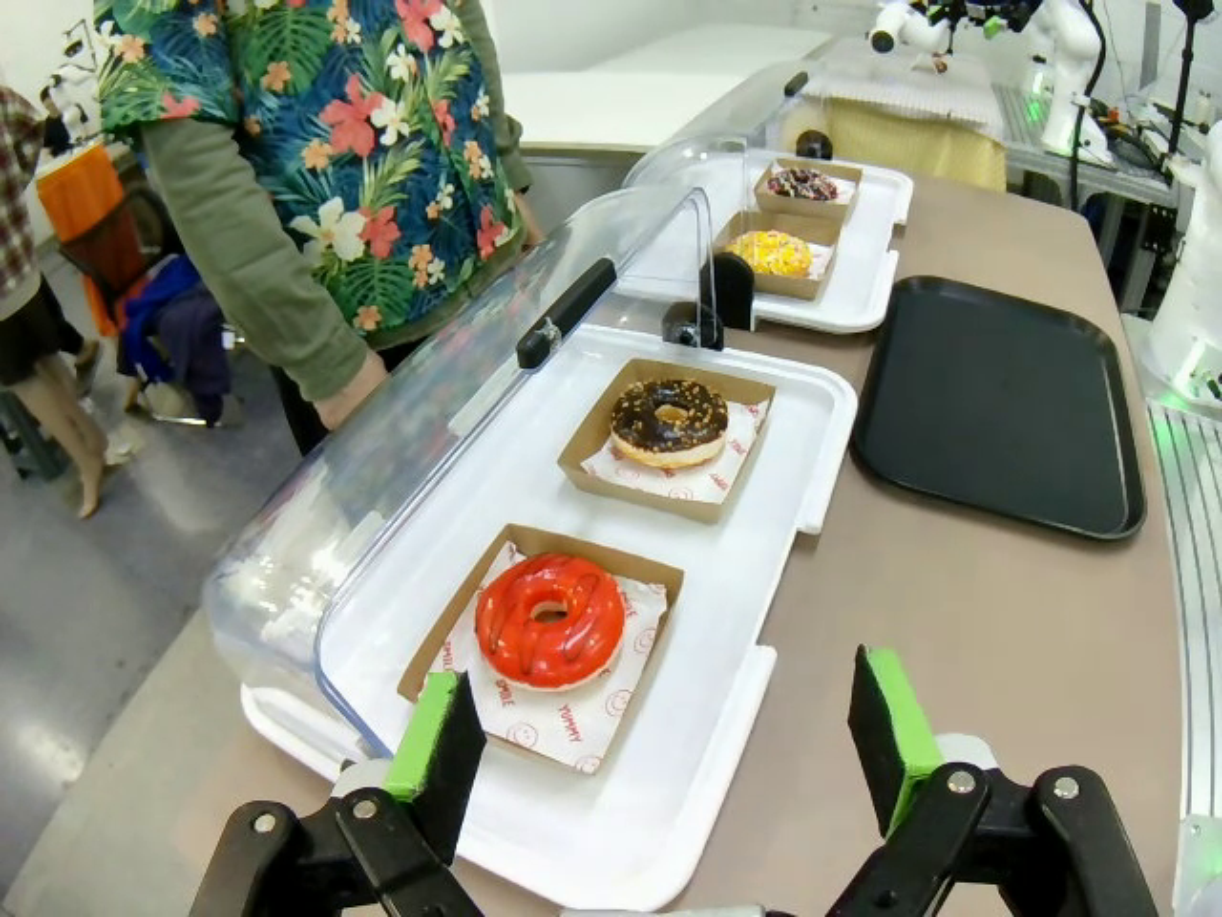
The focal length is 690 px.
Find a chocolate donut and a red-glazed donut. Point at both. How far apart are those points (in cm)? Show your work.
Chocolate donut: at (669, 421), depth ≈ 55.3 cm
Red-glazed donut: at (548, 616), depth ≈ 43.0 cm
Difference across the image ≈ 15.7 cm
Depth difference = 55.3 − 43.0 = 12.3 cm
Straight-line distance = √(difference across the image² + depth difference²) = √(15.7² + 12.3²) = 19.9 cm
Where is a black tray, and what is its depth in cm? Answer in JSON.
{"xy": [995, 409], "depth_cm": 56.1}
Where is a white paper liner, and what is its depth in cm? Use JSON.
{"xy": [569, 726], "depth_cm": 39.2}
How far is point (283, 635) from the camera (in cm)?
26.4
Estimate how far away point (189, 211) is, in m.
0.52
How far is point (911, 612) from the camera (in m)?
0.43
